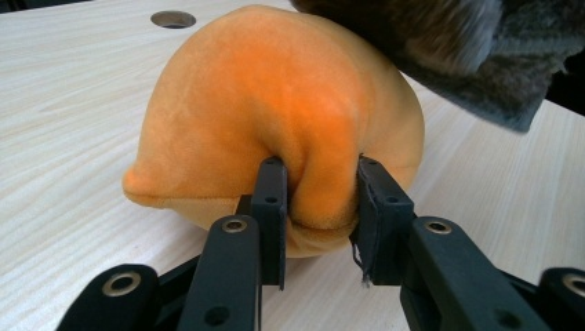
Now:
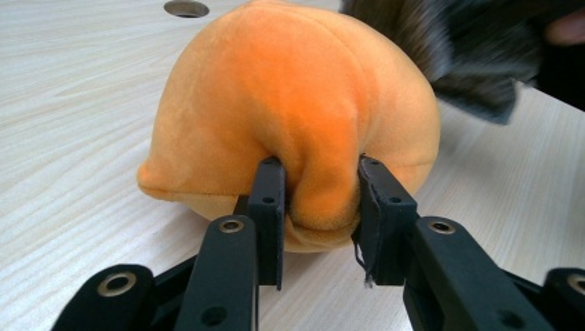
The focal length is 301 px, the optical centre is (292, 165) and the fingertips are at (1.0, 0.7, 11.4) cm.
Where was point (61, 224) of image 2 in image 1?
[42, 240]
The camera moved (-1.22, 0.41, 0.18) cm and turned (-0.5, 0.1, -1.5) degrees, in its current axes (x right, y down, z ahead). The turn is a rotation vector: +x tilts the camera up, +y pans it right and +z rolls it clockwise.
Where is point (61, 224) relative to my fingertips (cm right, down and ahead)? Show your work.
Same point in image 1: (42, 240)
Lens distortion: small
Corrected for the turn = (42, 240) rotated by (0.5, -0.1, 1.5) degrees = (40, 231)
Disparity in x = 40 - 61 = -21 px
Pixels from centre = 40 - 292 = -252 px
Depth = (focal length × move right - pixels from centre × move ahead) / disparity = (301 × (-1.22) - (-252) × 0.18) / (-21) = (-367.22 - (-45.36)) / (-21) = -321.86 / (-21) = 15.3 cm
Right of the camera ≈ -11.9 cm
Down from the camera ≈ 3.0 cm
Offset = (right, down, depth) - fingertips = (-11.9, 3.0, 15.3) - (1.0, 0.7, 11.4) = (-12.9, 2.3, 3.9) cm
Between the fingers? no
